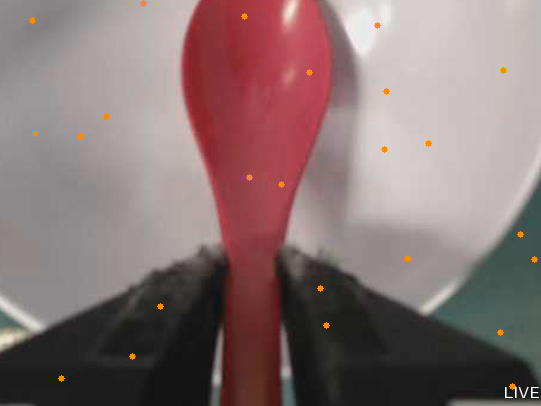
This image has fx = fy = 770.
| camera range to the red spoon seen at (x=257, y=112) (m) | 0.178 |
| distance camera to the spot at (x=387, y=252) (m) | 0.172 |
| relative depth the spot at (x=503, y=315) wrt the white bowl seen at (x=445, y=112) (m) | 0.053 |
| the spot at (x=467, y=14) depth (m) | 0.171 |
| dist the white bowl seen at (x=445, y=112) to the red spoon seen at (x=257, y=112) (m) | 0.043 |
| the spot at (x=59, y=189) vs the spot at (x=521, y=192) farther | spot at (x=59, y=189) |
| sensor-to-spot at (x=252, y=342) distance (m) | 0.153 |
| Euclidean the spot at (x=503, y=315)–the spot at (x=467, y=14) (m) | 0.098 |
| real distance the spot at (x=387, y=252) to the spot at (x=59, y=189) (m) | 0.081 |
